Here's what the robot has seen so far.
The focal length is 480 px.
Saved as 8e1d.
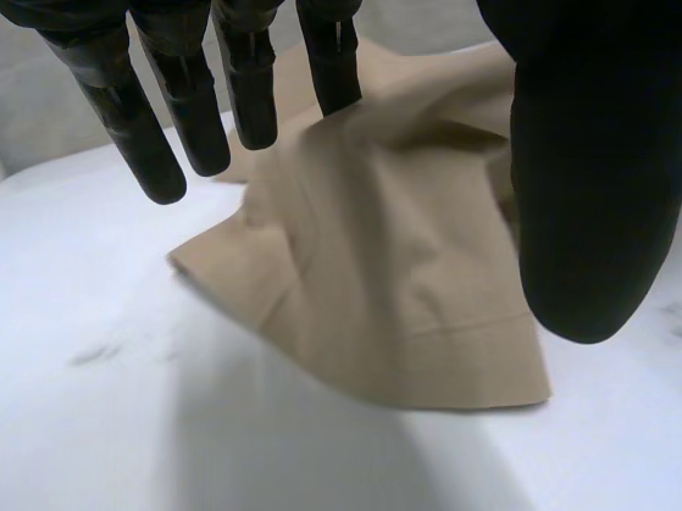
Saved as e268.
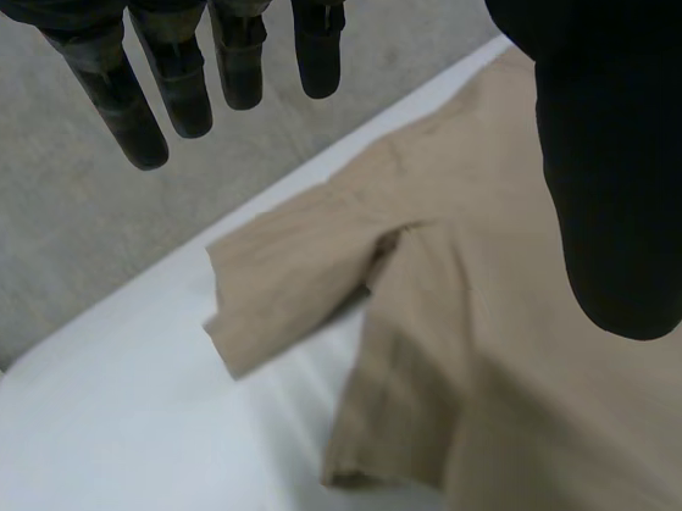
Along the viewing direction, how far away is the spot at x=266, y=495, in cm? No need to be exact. Maybe 25 centimeters.
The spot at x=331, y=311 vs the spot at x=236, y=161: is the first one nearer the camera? Yes.
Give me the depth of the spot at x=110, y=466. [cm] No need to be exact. Around 35 centimeters.
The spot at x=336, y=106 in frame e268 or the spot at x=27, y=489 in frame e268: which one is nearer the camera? The spot at x=27, y=489 in frame e268 is nearer.
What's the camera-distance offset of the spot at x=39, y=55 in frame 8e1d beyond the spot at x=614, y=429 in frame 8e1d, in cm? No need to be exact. It's 50 centimeters farther away.
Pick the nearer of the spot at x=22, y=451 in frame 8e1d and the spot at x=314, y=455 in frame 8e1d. Looks like the spot at x=314, y=455 in frame 8e1d.
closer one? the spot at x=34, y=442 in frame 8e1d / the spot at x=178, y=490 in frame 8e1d Going with the spot at x=178, y=490 in frame 8e1d.
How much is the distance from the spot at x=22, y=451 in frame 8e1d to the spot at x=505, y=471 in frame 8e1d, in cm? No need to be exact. Approximately 21 centimeters.
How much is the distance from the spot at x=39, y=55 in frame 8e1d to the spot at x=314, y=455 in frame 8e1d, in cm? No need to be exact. ~73 centimeters
